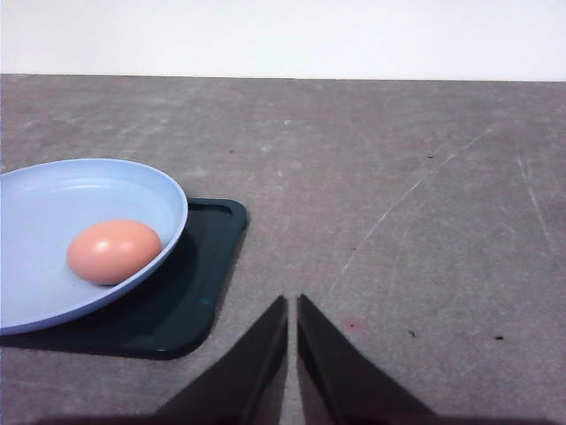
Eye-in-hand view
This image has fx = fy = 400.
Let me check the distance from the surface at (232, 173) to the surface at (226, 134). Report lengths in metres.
Straight-line distance, the surface at (232, 173) to the surface at (226, 134): 0.103 metres.

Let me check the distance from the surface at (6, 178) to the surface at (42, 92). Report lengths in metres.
Straight-line distance, the surface at (6, 178) to the surface at (42, 92): 0.372 metres.

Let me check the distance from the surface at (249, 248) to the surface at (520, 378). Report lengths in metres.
Straight-line distance, the surface at (249, 248) to the surface at (520, 378): 0.200 metres.

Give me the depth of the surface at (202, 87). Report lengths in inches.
In camera coordinates, the surface at (202, 87) has a depth of 26.1 inches.

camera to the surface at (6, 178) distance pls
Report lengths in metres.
The estimated depth of the surface at (6, 178) from the camera is 0.350 metres.

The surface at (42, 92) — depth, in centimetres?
From where the picture was taken, the surface at (42, 92) is about 64.8 centimetres away.

